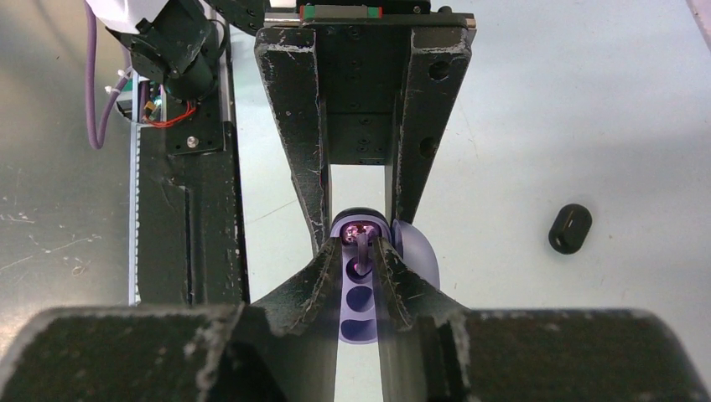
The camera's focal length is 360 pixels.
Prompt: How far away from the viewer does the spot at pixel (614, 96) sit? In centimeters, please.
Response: approx. 51.0 cm

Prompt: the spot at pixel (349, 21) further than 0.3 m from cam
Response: no

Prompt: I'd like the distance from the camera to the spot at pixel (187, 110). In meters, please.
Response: approx. 0.466 m

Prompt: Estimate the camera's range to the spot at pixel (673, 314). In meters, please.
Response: approx. 0.431 m

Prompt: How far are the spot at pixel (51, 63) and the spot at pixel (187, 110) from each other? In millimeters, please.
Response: approx. 217 mm

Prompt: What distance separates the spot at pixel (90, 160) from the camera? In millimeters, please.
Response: approx. 457 mm

